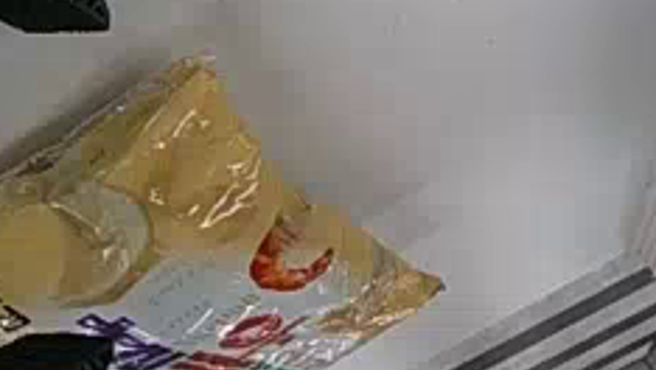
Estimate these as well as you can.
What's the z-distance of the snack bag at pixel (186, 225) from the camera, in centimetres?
Roughly 22.5 centimetres from the viewpoint.
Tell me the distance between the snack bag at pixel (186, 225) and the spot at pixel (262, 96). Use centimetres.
Around 7.7 centimetres, point to point.
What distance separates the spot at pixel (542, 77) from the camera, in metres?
Maybe 0.343 metres.
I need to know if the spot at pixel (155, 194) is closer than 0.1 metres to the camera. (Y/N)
N
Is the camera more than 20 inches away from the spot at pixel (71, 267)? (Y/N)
N
